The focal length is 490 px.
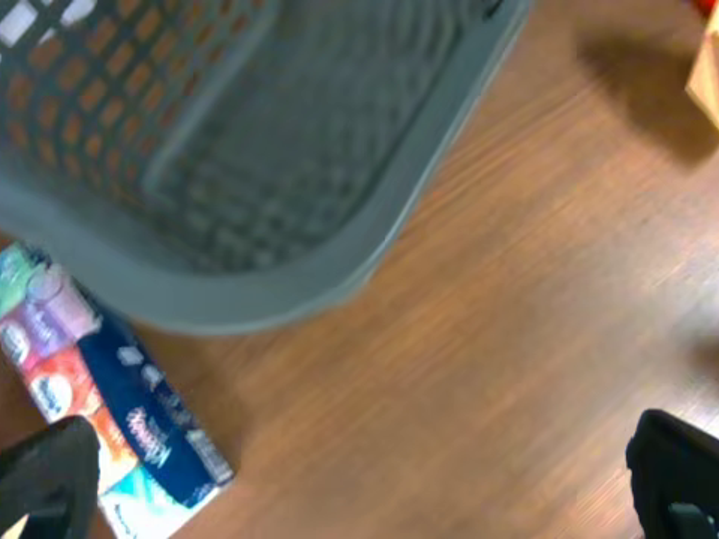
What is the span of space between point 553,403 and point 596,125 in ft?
0.897

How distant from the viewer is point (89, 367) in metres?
0.380

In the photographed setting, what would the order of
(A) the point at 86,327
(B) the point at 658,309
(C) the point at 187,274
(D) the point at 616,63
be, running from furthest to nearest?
1. (D) the point at 616,63
2. (B) the point at 658,309
3. (A) the point at 86,327
4. (C) the point at 187,274

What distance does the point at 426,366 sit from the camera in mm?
419

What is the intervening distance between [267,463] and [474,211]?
28.7 cm

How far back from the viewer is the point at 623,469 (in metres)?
0.385

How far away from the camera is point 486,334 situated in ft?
1.383

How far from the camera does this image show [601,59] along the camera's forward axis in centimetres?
48.5

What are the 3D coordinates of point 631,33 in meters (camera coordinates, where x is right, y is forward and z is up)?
(0.285, 0.490, 0.247)

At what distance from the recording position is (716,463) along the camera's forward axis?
70 mm

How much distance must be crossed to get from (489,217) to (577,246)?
85 millimetres

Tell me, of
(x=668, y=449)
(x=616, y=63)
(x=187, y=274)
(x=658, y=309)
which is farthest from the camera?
(x=616, y=63)

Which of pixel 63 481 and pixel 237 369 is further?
pixel 237 369

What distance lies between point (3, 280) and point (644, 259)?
1.791ft

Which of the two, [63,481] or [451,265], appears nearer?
[63,481]

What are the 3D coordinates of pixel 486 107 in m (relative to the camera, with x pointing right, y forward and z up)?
(0.127, 0.480, 0.163)

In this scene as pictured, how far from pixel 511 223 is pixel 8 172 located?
377 mm

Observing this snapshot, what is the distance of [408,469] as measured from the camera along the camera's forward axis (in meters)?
0.398

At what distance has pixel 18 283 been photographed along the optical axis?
40.0 cm

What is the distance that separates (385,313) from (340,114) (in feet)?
0.625

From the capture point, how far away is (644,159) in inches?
17.82

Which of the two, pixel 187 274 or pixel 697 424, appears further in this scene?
pixel 697 424

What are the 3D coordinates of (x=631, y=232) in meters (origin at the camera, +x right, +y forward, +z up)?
(0.252, 0.435, 0.034)
